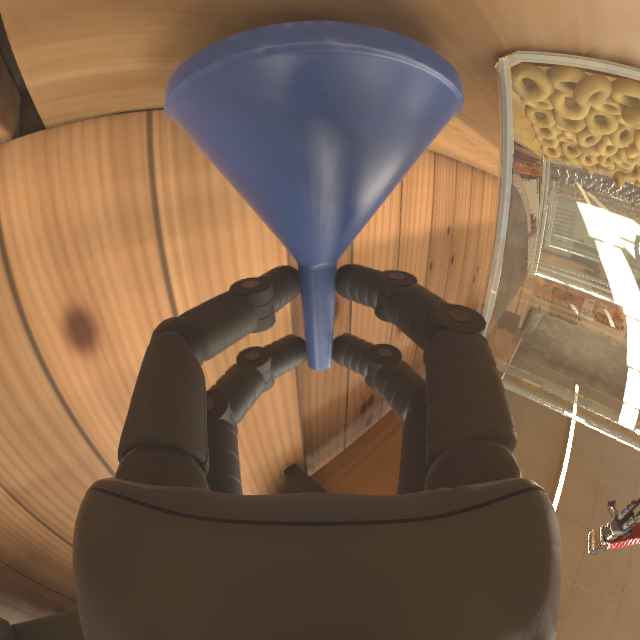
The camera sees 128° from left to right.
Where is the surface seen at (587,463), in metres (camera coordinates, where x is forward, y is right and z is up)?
(1.750, 2.729, -1.464)

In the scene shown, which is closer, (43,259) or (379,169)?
(379,169)

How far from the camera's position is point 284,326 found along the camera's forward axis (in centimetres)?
25.6

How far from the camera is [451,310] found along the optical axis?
0.272 feet

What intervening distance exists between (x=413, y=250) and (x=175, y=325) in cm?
39.7

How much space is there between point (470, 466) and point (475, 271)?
0.777 m

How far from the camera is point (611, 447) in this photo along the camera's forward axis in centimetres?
178.7

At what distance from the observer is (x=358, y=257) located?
0.327 meters

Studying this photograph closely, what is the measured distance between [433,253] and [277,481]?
435 millimetres

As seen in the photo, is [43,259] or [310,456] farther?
[310,456]

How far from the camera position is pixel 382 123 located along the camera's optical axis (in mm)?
63

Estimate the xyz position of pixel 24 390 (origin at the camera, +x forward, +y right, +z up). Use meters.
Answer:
(0.110, -0.190, -0.045)

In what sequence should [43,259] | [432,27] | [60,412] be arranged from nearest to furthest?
[432,27] → [43,259] → [60,412]

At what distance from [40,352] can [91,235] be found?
0.263 ft

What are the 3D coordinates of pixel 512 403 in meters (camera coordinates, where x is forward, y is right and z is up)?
(2.728, 2.240, -0.972)

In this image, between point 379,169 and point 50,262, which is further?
point 50,262

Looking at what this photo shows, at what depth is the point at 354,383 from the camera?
0.415 meters

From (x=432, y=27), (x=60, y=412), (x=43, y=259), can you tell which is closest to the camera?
(x=432, y=27)

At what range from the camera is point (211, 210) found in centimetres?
17.4

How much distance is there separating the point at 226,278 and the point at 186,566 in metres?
0.195

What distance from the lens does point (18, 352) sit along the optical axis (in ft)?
0.343

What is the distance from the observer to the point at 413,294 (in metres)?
0.094

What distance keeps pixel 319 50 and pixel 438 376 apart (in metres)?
0.080
